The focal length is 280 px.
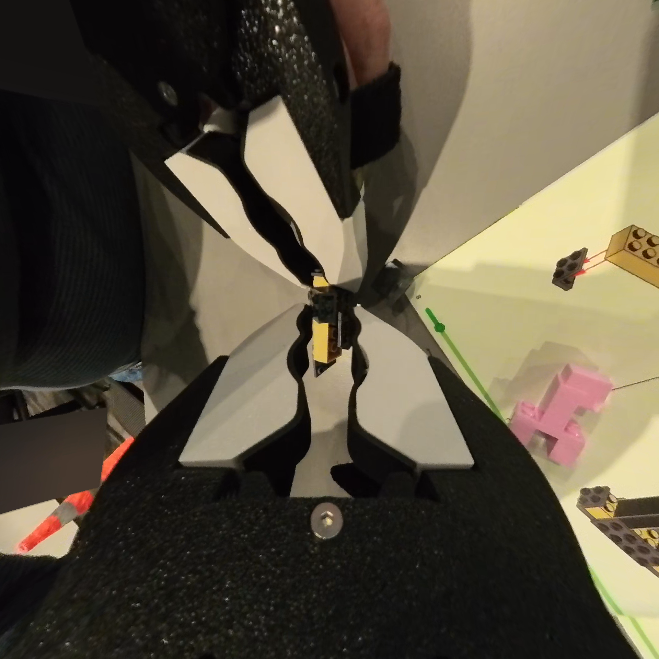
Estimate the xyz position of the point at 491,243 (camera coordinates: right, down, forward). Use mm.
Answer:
(72, -38, 123)

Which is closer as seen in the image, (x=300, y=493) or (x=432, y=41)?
(x=432, y=41)

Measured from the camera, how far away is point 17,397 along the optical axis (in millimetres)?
1688

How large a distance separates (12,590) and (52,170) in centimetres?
28.8

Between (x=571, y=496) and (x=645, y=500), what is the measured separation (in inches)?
0.93

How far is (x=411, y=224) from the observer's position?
13.7 cm

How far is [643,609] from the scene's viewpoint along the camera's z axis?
0.390 ft

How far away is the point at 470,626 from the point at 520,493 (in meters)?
0.029

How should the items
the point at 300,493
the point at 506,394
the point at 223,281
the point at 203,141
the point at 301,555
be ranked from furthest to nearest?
the point at 300,493 > the point at 223,281 > the point at 506,394 > the point at 203,141 > the point at 301,555

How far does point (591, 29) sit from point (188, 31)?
128 mm

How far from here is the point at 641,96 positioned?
0.092 meters

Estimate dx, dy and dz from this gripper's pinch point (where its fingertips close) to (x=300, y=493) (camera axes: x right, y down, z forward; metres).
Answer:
(-0.025, 0.147, 0.089)

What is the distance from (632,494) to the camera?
11.4cm

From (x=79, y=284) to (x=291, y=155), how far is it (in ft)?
0.710

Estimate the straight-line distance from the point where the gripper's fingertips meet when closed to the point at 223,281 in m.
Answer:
0.107

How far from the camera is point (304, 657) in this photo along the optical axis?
3.6cm

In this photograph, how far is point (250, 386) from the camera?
82 mm

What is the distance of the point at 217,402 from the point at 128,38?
99 mm

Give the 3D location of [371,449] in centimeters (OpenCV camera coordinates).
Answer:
(1.0, 3.0, 6.9)

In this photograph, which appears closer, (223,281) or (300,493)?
(223,281)

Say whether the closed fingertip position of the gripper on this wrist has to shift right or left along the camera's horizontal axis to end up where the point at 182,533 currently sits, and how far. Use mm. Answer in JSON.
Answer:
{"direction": "left", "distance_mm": 25}

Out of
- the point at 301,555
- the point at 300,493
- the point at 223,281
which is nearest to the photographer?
the point at 301,555

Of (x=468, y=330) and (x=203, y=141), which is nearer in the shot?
(x=203, y=141)

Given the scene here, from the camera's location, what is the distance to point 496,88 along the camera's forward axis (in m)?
0.108

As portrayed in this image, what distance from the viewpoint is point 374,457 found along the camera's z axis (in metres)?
0.069

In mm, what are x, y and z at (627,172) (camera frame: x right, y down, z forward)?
(105, -55, 98)

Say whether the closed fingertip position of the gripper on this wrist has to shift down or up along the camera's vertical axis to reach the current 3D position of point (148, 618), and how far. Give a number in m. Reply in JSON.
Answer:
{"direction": "down", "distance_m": 0.051}
